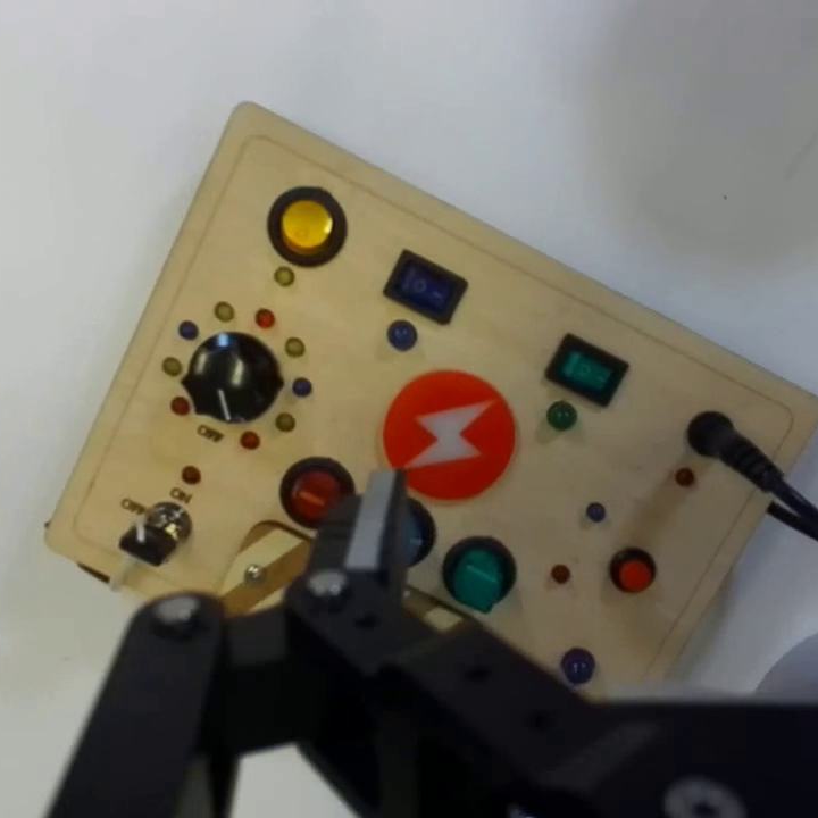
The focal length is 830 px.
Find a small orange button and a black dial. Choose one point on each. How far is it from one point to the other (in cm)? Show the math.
Small orange button: pixel (634, 573), depth: about 25.0 cm
Black dial: pixel (233, 377), depth: about 24.0 cm
Difference in the image plane: about 13.1 cm
Depth difference = 25.0 - 24.0 = 1.0 cm
Straight-line distance = sqrt(difference in the image plane^2 + depth difference^2) = sqrt(13.1^2 + 1.0^2) = 13.1 cm
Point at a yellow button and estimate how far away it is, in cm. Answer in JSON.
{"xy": [308, 226], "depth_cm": 23.8}
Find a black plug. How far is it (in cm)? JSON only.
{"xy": [712, 436], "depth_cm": 24.0}
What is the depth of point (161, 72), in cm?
26.0
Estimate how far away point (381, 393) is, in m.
0.25
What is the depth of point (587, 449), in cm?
24.9
